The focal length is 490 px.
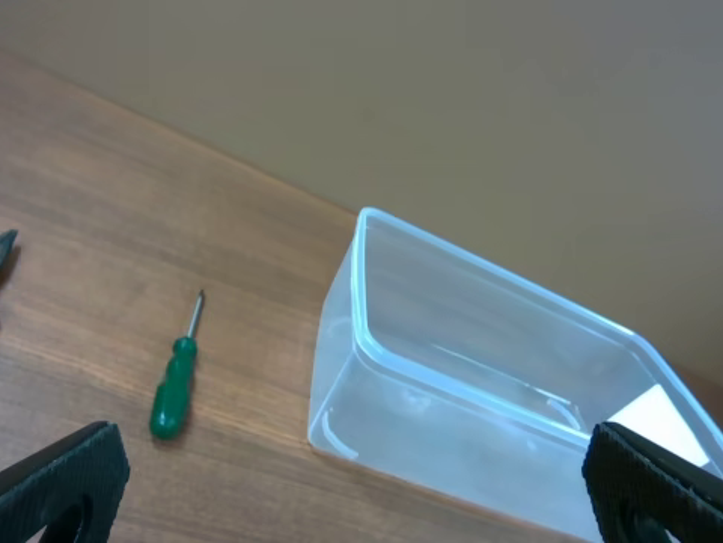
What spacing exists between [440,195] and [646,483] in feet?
1.847

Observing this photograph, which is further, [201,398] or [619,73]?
[619,73]

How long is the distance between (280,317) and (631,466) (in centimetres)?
33.2

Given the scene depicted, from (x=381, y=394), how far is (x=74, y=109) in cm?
45.9

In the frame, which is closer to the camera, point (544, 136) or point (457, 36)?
point (457, 36)

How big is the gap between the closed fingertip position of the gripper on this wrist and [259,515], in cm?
19.2

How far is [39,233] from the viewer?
0.341 meters

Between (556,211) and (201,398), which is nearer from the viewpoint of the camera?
(201,398)

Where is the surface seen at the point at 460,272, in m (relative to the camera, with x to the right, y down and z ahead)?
(0.081, 0.001, 0.401)

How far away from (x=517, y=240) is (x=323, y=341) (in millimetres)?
388

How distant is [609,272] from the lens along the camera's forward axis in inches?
26.64

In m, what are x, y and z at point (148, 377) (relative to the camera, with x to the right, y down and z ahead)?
(-0.127, 0.063, 0.290)

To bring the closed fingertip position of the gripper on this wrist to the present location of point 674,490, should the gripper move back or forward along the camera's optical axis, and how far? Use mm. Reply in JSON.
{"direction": "back", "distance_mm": 26}

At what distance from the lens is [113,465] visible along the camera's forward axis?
3.61 inches

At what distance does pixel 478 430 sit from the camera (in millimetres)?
272

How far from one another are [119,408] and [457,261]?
0.260 m

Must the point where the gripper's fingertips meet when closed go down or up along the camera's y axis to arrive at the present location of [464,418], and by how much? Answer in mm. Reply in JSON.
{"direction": "down", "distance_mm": 46}

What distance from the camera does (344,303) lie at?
0.313 m

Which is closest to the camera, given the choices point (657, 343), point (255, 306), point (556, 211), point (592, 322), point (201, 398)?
point (201, 398)

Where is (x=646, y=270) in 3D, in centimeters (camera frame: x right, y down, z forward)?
(39.6, -0.1, 67.4)

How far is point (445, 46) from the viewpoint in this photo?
1.739 feet

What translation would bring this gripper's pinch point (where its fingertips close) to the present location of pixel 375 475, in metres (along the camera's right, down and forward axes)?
(0.010, 0.096, 0.216)

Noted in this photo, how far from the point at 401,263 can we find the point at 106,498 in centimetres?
32.2

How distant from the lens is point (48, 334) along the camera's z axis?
0.280 metres

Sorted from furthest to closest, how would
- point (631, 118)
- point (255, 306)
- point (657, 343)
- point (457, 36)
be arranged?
point (657, 343)
point (631, 118)
point (457, 36)
point (255, 306)

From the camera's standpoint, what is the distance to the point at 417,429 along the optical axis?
0.272 m

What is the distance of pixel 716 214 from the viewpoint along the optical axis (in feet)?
2.059
